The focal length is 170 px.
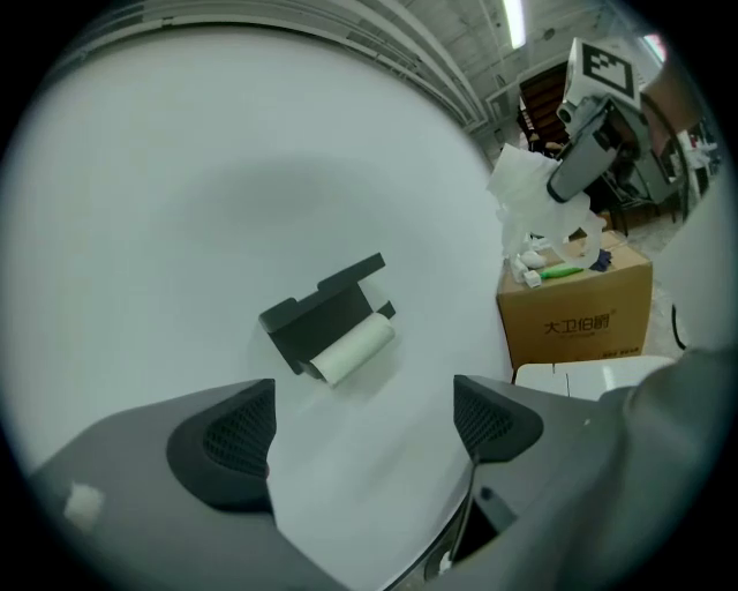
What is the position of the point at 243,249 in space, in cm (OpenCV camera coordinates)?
(-17.5, -6.2, 21.0)

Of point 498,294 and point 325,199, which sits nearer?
point 325,199

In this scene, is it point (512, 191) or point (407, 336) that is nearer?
point (512, 191)

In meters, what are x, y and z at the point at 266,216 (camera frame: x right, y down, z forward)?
(-0.157, -0.121, 0.235)

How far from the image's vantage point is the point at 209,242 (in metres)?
0.182

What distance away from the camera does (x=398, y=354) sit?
0.340 m

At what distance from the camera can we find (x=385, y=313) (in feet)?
0.810

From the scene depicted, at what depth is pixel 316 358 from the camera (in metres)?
0.180

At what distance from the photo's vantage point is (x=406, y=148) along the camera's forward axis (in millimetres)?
551

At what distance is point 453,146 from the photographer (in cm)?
106.5

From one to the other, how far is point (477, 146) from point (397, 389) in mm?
4252

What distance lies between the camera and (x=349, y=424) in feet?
0.834

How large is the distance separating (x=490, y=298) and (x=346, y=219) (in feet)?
2.527

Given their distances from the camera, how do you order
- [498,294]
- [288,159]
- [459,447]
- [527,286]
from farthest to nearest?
[498,294]
[527,286]
[459,447]
[288,159]

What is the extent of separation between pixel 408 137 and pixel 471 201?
0.535 meters

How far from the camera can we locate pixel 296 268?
9.94 inches

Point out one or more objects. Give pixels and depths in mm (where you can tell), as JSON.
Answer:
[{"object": "black wall holder", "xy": [321, 311], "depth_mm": 261}, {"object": "new toilet paper roll", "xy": [354, 349], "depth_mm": 194}, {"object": "cardboard box", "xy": [573, 318]}]

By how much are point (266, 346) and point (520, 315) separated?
3.445 feet
